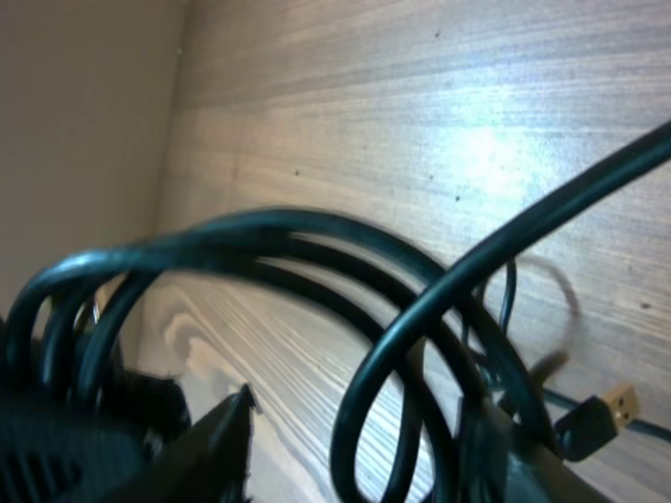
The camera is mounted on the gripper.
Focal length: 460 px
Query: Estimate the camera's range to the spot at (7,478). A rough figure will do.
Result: ~108 mm
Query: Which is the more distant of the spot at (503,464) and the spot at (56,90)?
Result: the spot at (56,90)
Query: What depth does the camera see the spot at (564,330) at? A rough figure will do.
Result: ~269 mm
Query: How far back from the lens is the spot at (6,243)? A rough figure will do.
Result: ~685 mm
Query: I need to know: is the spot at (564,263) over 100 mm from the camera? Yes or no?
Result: yes
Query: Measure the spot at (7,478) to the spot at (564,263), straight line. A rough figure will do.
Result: ~275 mm
